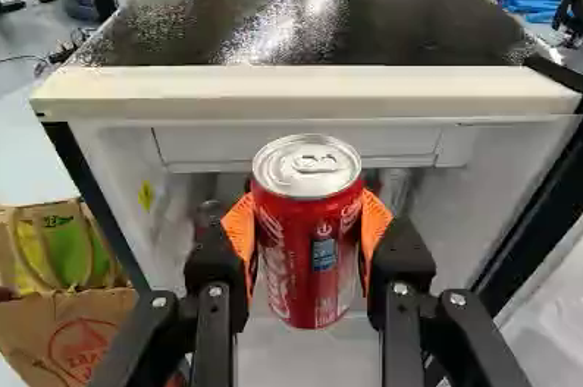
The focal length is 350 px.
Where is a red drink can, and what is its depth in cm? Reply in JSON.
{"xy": [307, 260], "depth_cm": 17.6}
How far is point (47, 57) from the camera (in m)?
1.998
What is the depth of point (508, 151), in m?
0.372
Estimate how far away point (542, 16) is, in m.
2.661
